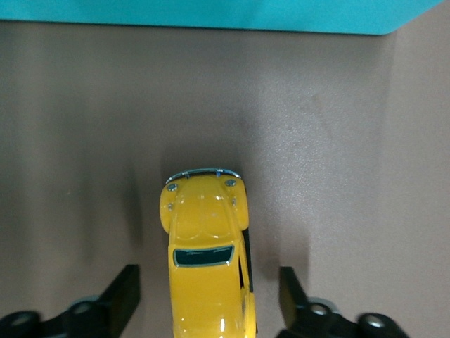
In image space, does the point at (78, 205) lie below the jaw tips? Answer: no
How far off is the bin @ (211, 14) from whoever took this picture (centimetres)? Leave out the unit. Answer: 13.5
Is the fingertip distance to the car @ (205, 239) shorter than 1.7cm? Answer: no
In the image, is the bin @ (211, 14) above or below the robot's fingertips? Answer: above
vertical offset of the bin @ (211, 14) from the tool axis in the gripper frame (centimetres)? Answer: up 14.3
